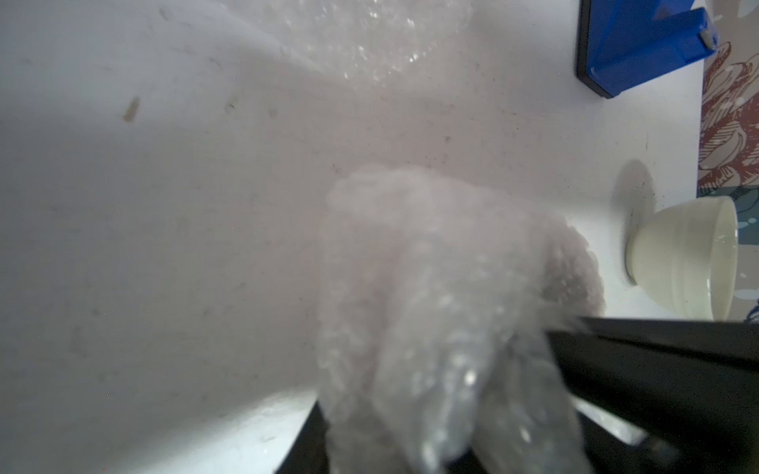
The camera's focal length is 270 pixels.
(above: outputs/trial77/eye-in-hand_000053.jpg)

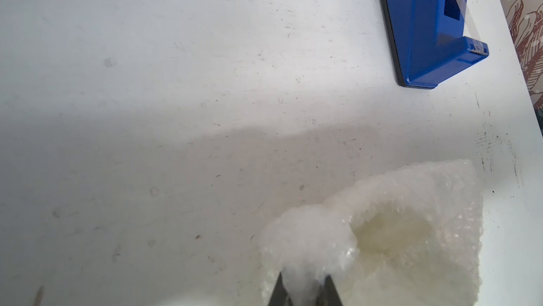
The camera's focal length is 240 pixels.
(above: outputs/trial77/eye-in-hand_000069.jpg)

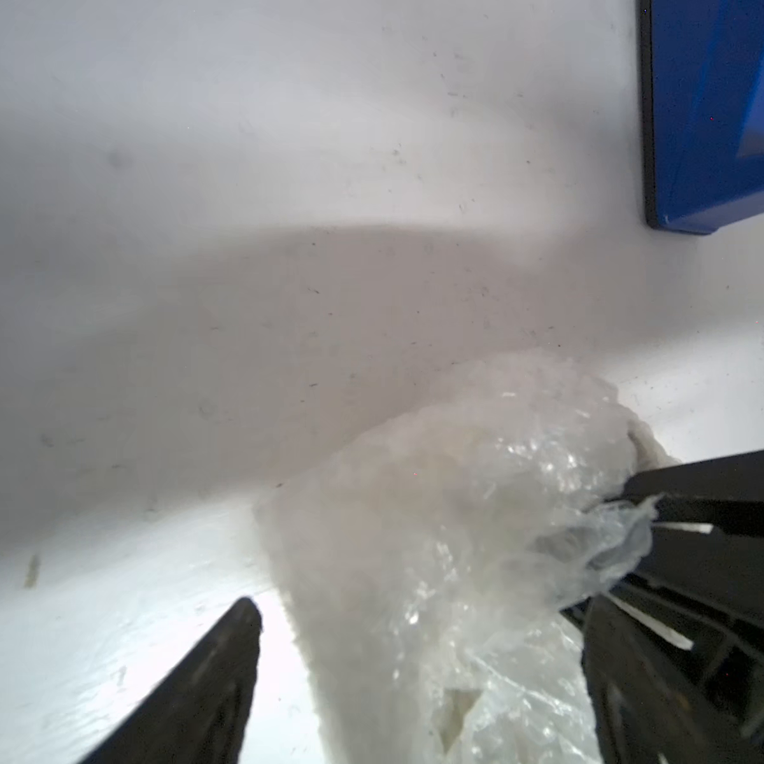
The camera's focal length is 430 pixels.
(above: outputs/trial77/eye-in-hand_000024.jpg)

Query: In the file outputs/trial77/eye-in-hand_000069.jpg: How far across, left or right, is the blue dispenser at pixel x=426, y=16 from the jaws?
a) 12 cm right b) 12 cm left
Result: a
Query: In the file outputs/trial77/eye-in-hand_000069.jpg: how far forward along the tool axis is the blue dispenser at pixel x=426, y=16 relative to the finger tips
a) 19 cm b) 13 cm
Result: a
